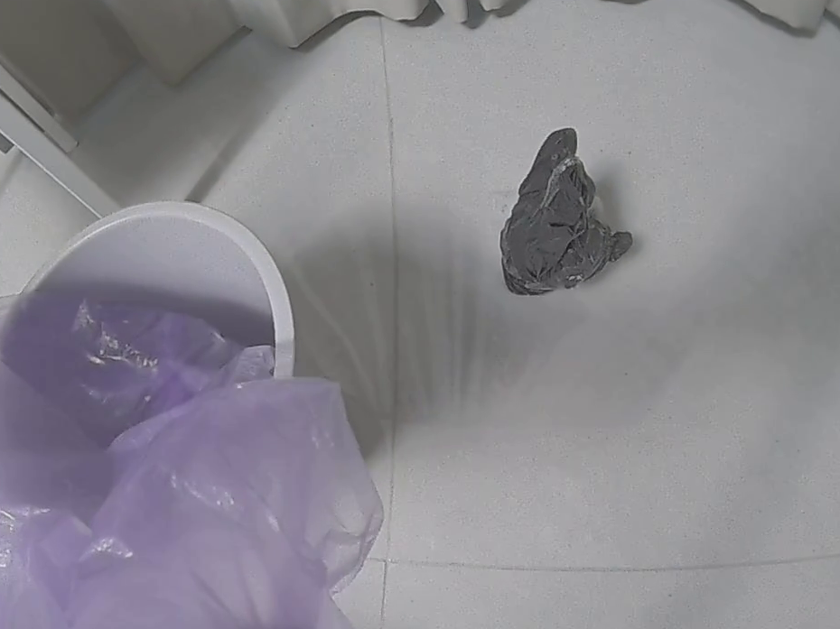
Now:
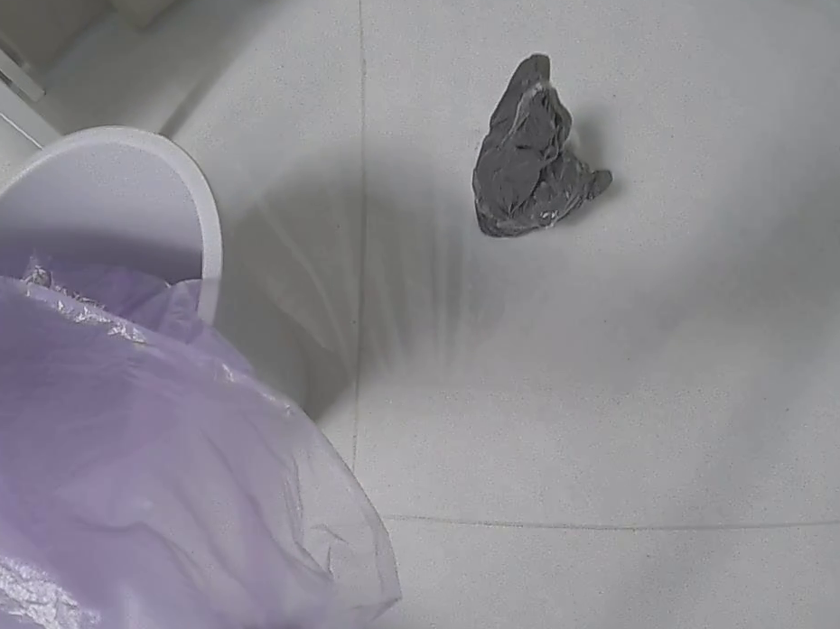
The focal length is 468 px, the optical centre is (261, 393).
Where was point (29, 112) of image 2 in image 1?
[65, 162]
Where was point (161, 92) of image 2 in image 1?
[194, 148]
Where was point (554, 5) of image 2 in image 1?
[570, 63]
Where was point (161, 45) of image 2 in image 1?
[192, 100]
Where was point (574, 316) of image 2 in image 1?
[596, 369]
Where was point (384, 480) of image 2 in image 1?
[418, 528]
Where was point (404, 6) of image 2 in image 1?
[426, 64]
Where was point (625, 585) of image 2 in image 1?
[647, 623]
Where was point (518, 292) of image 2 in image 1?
[542, 347]
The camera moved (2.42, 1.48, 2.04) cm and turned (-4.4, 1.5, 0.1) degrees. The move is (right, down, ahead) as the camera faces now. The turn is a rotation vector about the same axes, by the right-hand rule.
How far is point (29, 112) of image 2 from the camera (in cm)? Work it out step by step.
Match in image 1: (65, 162)
Lens distortion: too large to triangulate
Estimated depth ≈ 38.9 cm
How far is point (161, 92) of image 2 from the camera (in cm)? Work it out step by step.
Match in image 1: (194, 148)
Lens distortion: too large to triangulate
Estimated depth ≈ 57.1 cm
